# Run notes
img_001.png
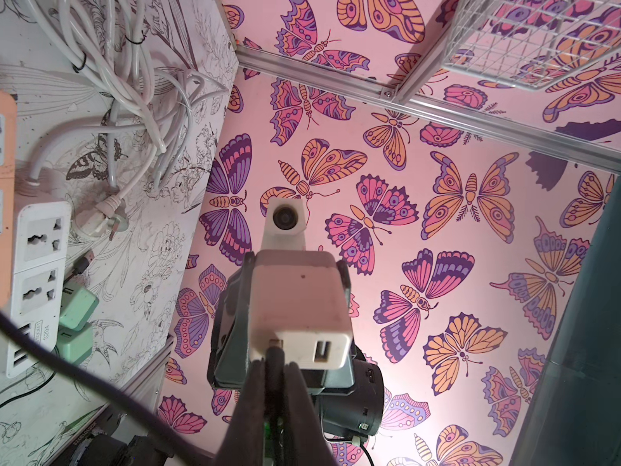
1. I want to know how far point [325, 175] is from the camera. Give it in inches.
26.5 inches
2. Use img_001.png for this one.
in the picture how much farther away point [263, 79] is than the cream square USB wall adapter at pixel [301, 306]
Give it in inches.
21.4 inches
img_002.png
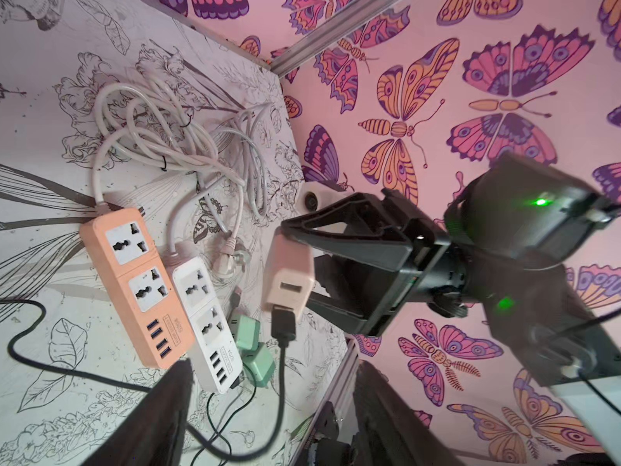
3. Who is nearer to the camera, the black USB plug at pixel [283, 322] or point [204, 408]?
point [204, 408]
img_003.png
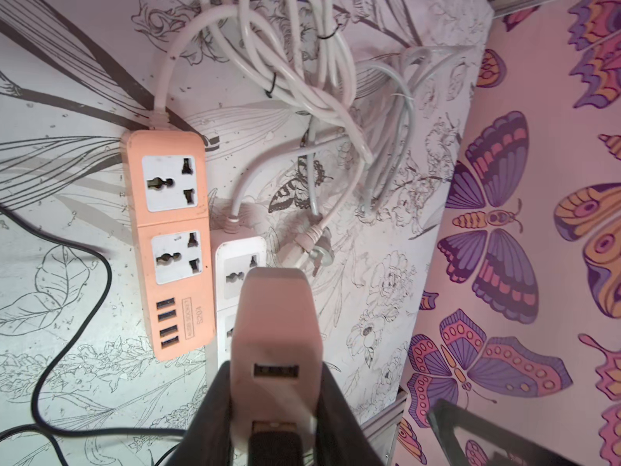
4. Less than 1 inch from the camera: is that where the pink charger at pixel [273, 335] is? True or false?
false
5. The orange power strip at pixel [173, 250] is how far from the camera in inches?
6.9 inches
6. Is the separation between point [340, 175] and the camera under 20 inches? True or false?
true
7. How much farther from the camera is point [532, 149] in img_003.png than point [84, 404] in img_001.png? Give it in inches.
3.8 inches
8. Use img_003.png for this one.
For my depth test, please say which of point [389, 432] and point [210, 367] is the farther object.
point [389, 432]
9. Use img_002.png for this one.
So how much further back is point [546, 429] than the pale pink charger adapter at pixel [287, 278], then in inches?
18.5 inches
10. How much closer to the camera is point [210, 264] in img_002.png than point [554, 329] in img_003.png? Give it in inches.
3.5 inches
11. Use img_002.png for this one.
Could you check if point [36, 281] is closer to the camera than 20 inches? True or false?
true
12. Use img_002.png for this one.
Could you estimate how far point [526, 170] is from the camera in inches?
7.9 inches
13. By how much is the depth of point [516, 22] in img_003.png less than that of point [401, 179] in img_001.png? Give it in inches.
7.9 inches
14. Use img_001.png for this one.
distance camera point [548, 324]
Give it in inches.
28.6 inches
